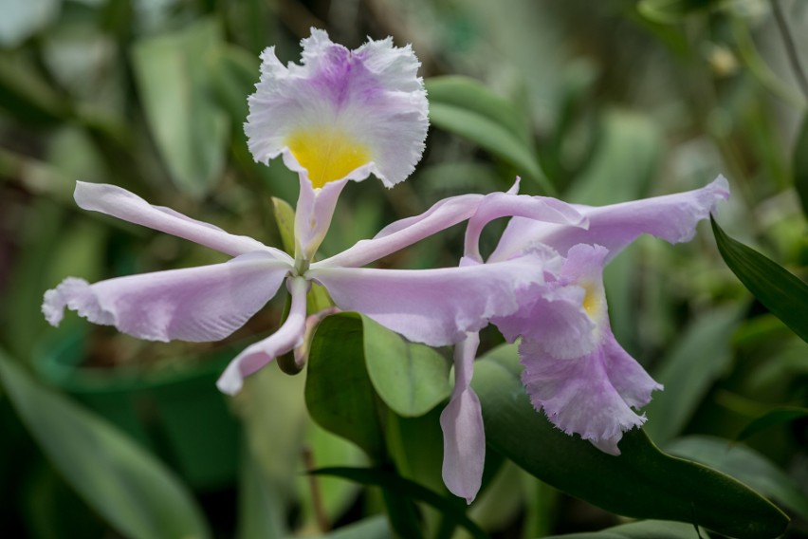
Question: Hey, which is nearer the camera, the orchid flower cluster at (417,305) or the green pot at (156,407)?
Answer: The orchid flower cluster

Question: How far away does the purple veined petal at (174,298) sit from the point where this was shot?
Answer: About 34.3 cm

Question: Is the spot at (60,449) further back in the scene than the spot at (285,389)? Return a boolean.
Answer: False

